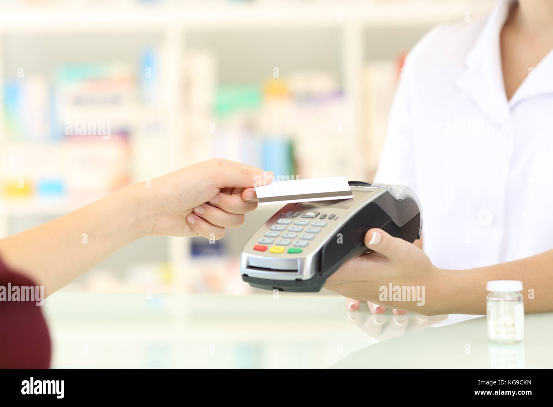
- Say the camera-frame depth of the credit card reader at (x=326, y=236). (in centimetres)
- 68.9 centimetres.
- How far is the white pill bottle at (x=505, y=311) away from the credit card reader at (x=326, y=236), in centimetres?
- Looks like 15.6 centimetres.
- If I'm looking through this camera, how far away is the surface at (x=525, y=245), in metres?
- Depth: 1.029 metres.
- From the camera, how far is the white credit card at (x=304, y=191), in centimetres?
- 76.8 centimetres from the camera.
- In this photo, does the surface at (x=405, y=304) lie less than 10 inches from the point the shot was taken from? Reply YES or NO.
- NO
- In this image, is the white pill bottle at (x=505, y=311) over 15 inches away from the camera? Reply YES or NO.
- YES
